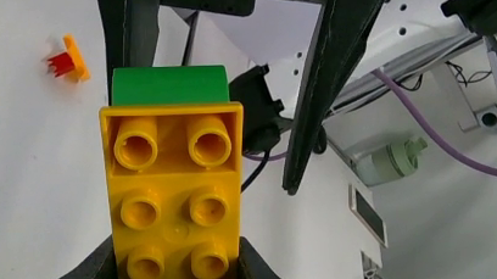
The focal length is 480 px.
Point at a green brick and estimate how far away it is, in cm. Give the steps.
Location: (178, 85)
Edge pixels: (112, 87), (226, 84)
Apparent size = sqrt((226 - 112)**2 + (87 - 84)**2) = 114 px
True size ~ 3.0 cm
Distance = focal length * true size / apparent size = 480 * 3.0 / 114 = 12.6 cm
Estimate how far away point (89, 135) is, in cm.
51.1
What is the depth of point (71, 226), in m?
0.45
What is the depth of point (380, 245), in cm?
105.8
